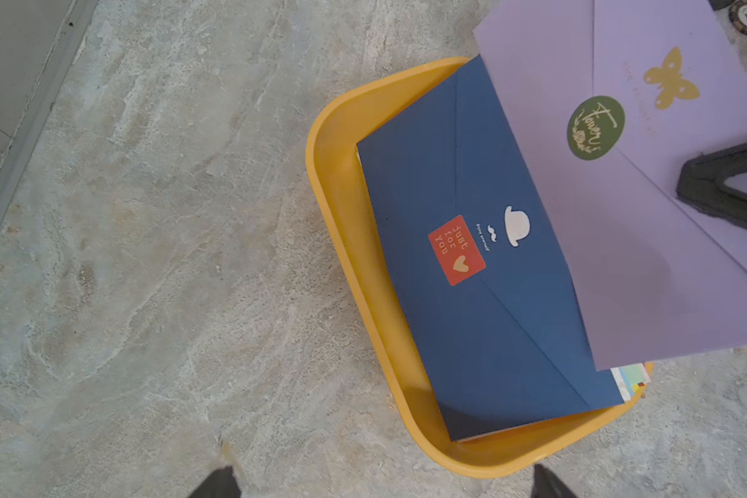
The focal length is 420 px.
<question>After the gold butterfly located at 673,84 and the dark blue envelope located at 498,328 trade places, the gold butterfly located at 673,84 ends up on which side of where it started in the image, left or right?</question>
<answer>Left.</answer>
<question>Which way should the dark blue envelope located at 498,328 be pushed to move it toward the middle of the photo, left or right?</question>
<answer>Left.</answer>
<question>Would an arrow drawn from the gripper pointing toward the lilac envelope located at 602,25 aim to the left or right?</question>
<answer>Right.</answer>
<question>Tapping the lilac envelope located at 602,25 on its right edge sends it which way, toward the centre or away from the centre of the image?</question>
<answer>Toward the centre.</answer>
